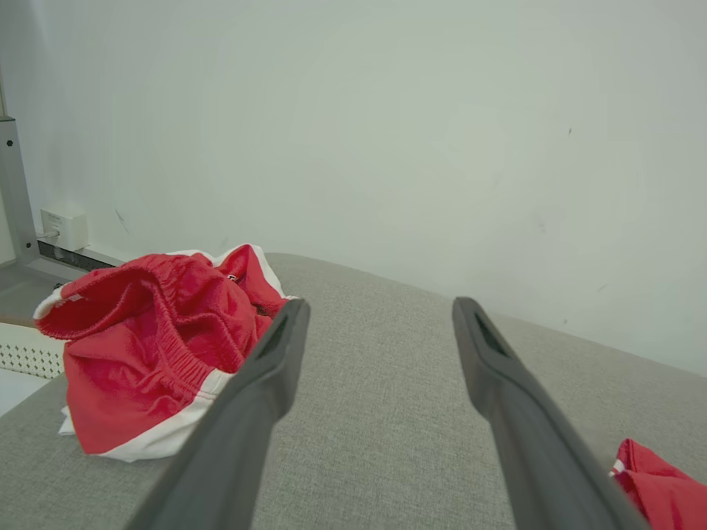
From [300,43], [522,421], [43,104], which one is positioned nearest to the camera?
[522,421]

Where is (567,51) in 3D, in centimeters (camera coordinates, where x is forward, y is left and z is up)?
(54.0, -33.5, 33.5)

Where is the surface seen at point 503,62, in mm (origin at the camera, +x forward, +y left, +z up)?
(566, -242, 328)

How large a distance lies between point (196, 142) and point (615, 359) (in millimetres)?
795

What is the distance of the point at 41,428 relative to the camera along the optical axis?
0.225m

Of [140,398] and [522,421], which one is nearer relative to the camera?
[522,421]

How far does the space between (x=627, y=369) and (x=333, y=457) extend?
35.7 cm

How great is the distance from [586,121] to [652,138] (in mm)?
111

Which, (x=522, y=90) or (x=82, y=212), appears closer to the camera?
(x=522, y=90)

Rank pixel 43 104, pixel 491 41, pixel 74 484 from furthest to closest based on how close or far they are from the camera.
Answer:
pixel 43 104, pixel 491 41, pixel 74 484

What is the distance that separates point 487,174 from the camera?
64.1 cm

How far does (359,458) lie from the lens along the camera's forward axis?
9.08 inches

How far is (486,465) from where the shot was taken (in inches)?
9.40

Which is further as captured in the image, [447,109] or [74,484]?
[447,109]

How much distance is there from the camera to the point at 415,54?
1.937ft

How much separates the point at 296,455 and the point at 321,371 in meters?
0.075

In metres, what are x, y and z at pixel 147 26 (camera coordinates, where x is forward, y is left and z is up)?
(0.672, 0.388, 0.450)

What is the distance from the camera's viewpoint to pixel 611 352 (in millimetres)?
430

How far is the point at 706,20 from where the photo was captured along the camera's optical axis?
48.0 cm

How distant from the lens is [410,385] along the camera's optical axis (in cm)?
29.5

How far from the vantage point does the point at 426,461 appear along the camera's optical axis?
0.235 meters

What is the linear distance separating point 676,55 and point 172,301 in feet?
2.461

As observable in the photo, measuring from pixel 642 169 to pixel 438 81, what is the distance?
37.6cm
